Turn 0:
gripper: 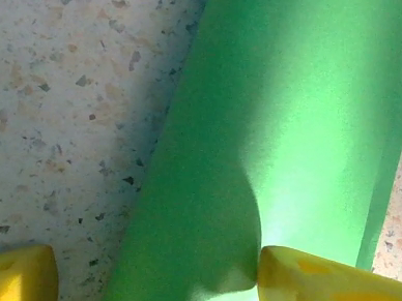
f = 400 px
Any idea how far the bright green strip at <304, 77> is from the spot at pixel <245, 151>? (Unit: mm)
About 24mm apart.
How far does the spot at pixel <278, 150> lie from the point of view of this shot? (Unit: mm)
The camera is 94mm from the spot at pixel <278, 150>.
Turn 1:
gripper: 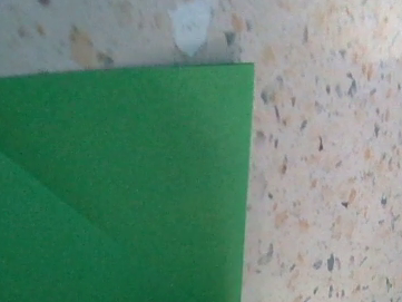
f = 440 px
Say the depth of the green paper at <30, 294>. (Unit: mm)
59mm from the camera.
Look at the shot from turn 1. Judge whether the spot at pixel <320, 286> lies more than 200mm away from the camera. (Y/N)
N
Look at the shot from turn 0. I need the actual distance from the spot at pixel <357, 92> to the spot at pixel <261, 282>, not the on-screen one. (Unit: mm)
Looks like 56mm.
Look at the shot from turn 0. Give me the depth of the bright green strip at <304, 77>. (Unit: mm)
96mm or so.
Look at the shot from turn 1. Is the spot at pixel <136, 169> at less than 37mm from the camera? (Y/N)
N
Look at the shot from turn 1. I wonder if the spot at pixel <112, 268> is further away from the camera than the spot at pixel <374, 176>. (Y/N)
N
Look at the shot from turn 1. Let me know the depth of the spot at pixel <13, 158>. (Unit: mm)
The depth is 56mm.
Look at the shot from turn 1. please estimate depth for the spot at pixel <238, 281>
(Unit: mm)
Somewhere near 87mm.
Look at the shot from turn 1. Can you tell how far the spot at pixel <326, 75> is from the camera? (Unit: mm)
It's about 93mm away.
